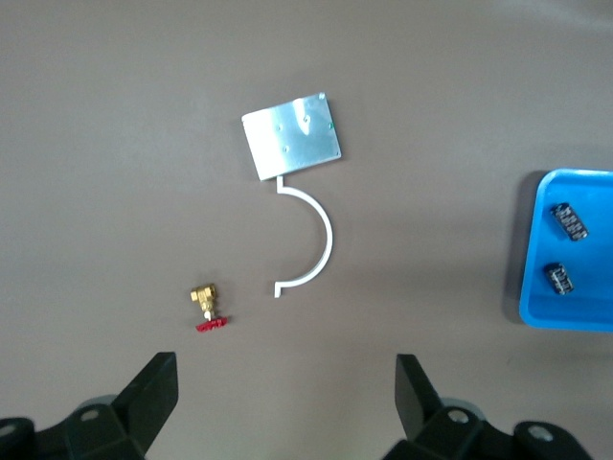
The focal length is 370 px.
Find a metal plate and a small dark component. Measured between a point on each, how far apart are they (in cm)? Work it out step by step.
Metal plate: at (290, 134), depth ≈ 56.2 cm
Small dark component: at (565, 215), depth ≈ 59.5 cm
Difference across the image ≈ 45.8 cm
Depth difference = 59.5 - 56.2 = 3.3 cm
Straight-line distance = √(difference across the image² + depth difference²) = √(45.8² + 3.3²) = 45.9 cm
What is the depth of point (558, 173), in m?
0.577
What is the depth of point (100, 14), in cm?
57.1
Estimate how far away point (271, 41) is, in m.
0.577
